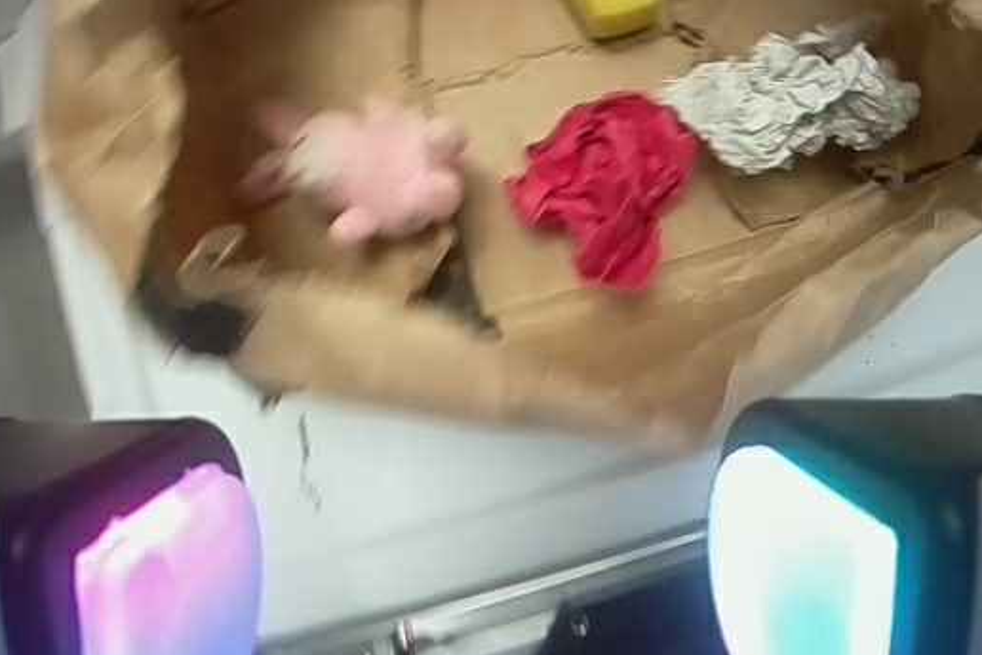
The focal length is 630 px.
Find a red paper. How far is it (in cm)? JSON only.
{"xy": [602, 179], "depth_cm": 20.6}
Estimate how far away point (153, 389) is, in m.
0.253
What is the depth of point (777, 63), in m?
0.202
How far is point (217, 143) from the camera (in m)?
0.254
